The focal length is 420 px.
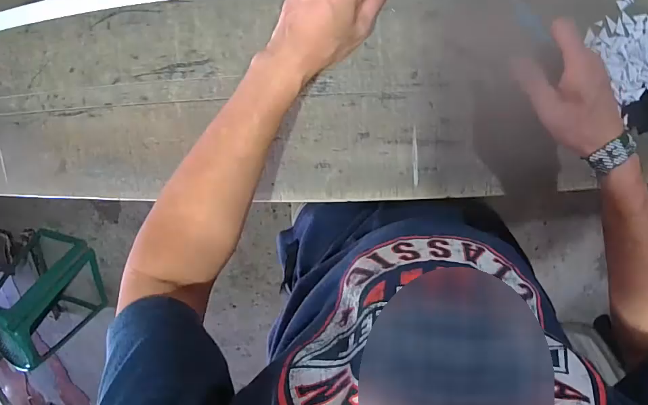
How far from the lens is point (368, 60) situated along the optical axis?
408 millimetres

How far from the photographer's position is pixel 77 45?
1.371 ft

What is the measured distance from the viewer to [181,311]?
313 millimetres

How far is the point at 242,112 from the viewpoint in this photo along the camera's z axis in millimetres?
338

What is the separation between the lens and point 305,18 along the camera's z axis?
0.331 metres

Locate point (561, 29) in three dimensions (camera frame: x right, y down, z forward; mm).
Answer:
(198, -141, 286)

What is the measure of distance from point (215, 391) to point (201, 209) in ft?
0.480

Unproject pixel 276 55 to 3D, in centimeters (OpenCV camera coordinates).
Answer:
(-4.4, -12.6, 34.8)

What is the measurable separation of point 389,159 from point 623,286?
0.918 ft

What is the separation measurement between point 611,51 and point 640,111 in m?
0.095

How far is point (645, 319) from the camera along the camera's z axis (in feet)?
0.964

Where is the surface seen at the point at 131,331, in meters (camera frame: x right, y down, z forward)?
(-0.146, 0.100, 0.279)

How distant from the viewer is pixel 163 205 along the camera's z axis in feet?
1.079

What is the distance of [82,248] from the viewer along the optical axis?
5.047 feet

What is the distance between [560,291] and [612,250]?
1.418m

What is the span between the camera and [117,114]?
0.450 m
